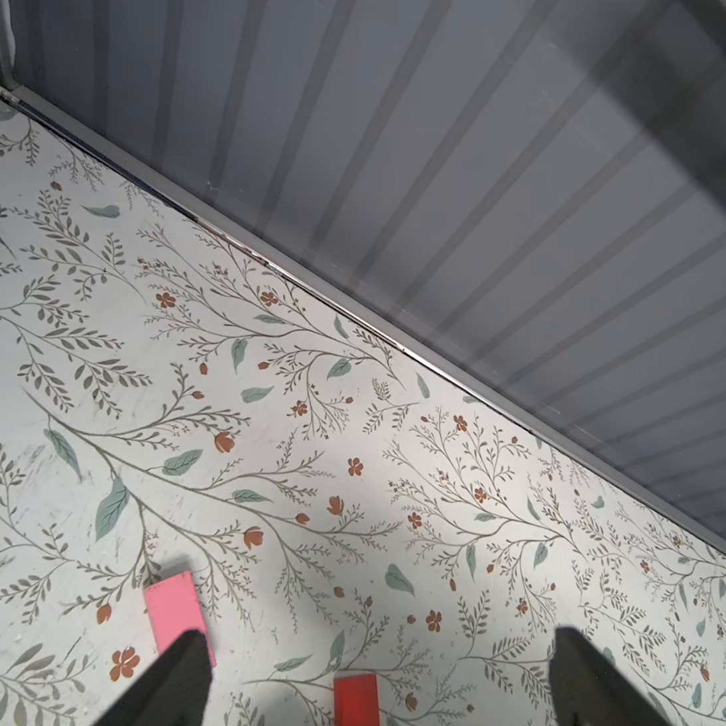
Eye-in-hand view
[request] What's the camera's distance to the red block near x=357, y=719 in mm? Digits only.
[reply] 310
[request] How far would the fingers have to move in a straight line to touch the pink block near x=172, y=598 in mm? Digits only.
[reply] 241
[request] In the tool frame, what is the left/right and up/down move toward the red block near x=357, y=719 in mm? Digits only. Positive means right and down.
[reply] (-13, 239)
